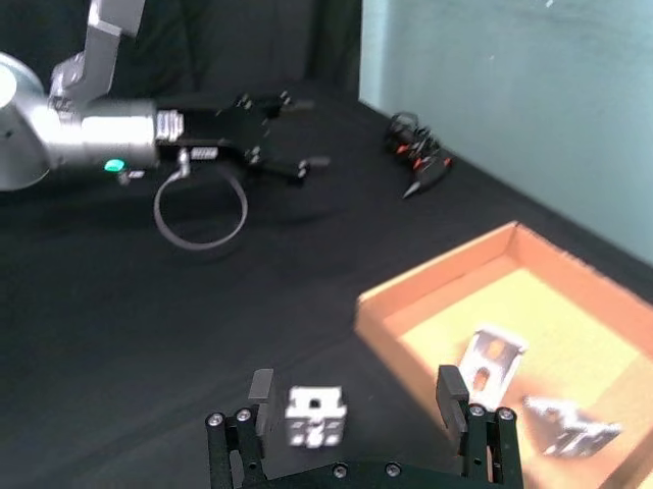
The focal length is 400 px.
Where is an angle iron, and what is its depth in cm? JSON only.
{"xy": [315, 417], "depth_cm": 24.1}
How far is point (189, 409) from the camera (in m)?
0.281
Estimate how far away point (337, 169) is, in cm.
55.3
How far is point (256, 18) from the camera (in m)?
0.803
